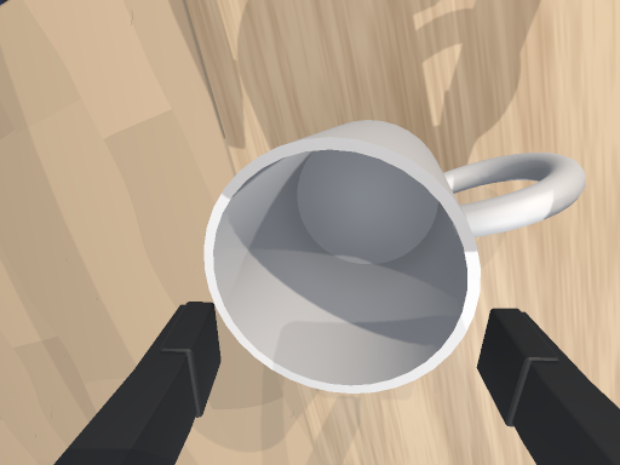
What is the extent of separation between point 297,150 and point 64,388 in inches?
12.67

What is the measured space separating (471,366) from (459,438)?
0.053m

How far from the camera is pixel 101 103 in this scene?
212mm

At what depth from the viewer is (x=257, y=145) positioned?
195 millimetres

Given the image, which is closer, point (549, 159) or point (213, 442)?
point (549, 159)

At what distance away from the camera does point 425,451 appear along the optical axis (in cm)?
23.3

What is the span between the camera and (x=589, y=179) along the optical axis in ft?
0.538

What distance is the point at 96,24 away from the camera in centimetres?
19.8

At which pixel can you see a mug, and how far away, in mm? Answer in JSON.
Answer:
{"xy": [363, 251], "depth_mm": 196}

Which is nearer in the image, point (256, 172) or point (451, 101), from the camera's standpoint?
point (256, 172)

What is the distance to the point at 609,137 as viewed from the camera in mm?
157

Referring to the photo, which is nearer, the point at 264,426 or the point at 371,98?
the point at 371,98

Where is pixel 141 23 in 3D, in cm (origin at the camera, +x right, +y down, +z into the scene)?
(-8.7, -10.7, 19.2)

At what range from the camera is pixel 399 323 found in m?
0.133

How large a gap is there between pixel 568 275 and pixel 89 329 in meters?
0.306

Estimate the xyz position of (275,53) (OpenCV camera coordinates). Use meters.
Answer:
(-0.016, -0.085, 0.178)

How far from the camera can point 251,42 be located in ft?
0.589

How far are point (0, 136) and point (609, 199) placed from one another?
33.9cm
